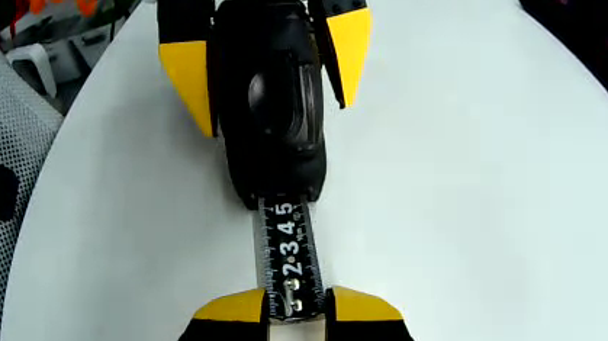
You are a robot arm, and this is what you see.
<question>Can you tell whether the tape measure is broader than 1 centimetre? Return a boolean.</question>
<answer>true</answer>
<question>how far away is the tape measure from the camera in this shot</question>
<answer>Approximately 11.7 centimetres.</answer>
